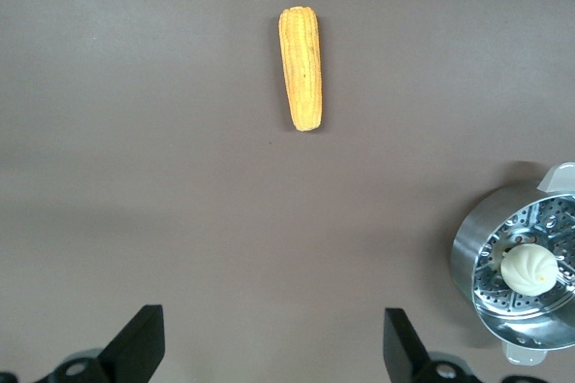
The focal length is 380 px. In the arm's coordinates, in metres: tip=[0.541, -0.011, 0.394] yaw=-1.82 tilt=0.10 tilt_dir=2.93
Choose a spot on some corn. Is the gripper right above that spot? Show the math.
Corn: at (298, 30)
Going straight down, the gripper lands at: (290, 163)
Offset right in the picture ≈ 0.014 m
Offset up in the picture ≈ 0.176 m
Picture right, in the arm's axes = (cos(yaw), sin(yaw)) = (cos(-1.82), sin(-1.82)) = (-0.247, -0.969)
Picture up, in the arm's axes = (-sin(yaw), cos(yaw)) = (0.969, -0.247)
Move = offset right × picture right + offset up × picture up = 0.014 × (-0.247, -0.969) + 0.176 × (0.969, -0.247) = (0.167, -0.057) m
Goal = tip + move = (0.541, -0.011) + (0.167, -0.057) = (0.708, -0.068) m
Length of the move = √(0.167² + (-0.057)²) = 0.176 m
Lined up (within 0.02 m)? 0.176 ≥ 0.02, so no
